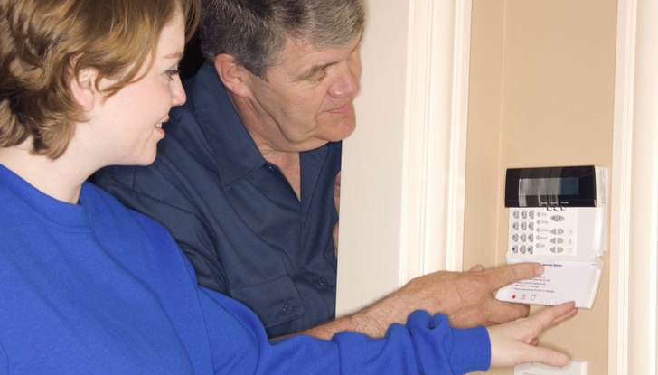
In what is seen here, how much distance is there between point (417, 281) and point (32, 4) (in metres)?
0.65

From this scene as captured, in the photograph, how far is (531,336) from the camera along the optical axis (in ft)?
3.62

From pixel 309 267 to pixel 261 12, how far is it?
474mm

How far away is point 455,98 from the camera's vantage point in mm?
1196

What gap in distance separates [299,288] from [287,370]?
1.16 feet

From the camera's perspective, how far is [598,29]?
111 centimetres

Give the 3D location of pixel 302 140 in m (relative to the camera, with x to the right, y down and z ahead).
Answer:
(-0.05, -0.09, 1.47)

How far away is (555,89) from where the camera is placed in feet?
3.79

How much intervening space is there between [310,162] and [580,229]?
0.60m

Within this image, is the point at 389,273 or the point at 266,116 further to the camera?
the point at 266,116

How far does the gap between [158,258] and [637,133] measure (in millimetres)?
661

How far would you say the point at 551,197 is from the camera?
1137mm

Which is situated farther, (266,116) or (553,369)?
(266,116)

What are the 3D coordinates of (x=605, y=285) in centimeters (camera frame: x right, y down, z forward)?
(38, 13, 110)

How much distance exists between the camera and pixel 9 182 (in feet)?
2.91

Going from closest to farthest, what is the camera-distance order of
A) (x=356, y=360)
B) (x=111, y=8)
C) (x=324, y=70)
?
1. (x=111, y=8)
2. (x=356, y=360)
3. (x=324, y=70)

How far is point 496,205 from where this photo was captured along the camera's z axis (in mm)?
1237

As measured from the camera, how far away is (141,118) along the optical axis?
93 centimetres

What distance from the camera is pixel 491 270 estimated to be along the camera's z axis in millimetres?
1169

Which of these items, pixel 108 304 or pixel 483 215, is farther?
pixel 483 215

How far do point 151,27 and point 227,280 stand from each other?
0.58 m

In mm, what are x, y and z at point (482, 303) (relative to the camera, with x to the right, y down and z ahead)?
(225, 170, 1176)

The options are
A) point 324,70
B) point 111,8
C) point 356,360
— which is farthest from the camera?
point 324,70
